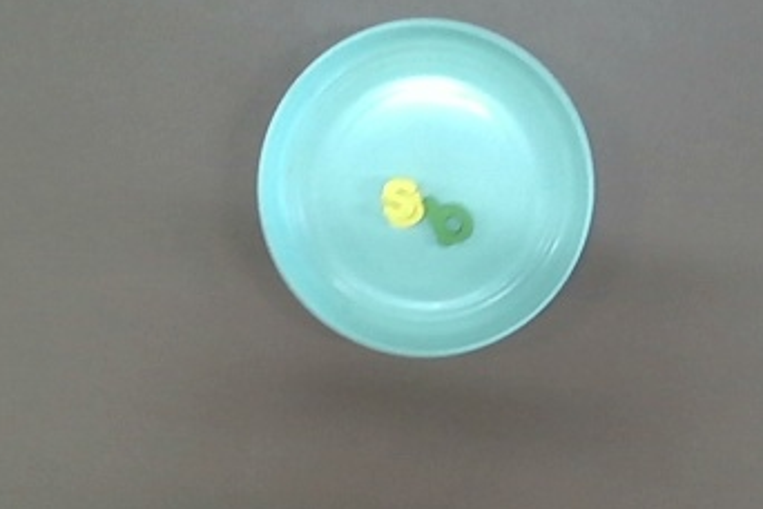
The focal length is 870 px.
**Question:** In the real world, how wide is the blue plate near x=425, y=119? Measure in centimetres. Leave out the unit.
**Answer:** 19.7

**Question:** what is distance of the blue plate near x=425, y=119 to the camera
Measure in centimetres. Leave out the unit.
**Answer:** 52.1

